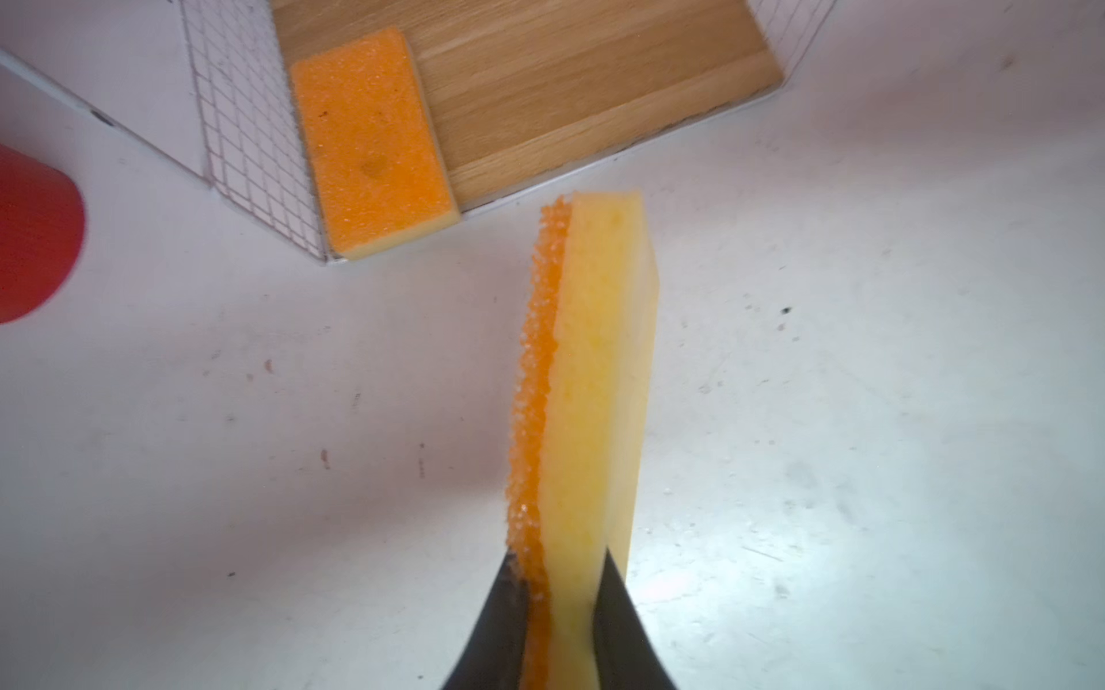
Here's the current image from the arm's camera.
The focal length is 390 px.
Poking the orange sponge @ (381, 180) so it drifts away from the orange-and-yellow sponge @ (580, 398): right or left side, as the camera sees it?
(1) right (2) left

1

Which of the orange sponge @ (381, 180) or the orange-and-yellow sponge @ (580, 398) has the larger y coordinate if y increases upward in the image?
(1) the orange-and-yellow sponge (2) the orange sponge

2

If the image were flipped top to bottom before planning, on which side, right or left, would the orange sponge @ (381, 180) appear?
(1) left (2) right

1

Would the orange underside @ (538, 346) need a longer hook than the orange sponge @ (381, 180) to pull it in to the camera?
(1) no (2) yes

1

If the photo is rotated 90 degrees clockwise, which ends up farther left: the orange underside or the orange sponge @ (381, 180)?
(1) the orange sponge (2) the orange underside

2

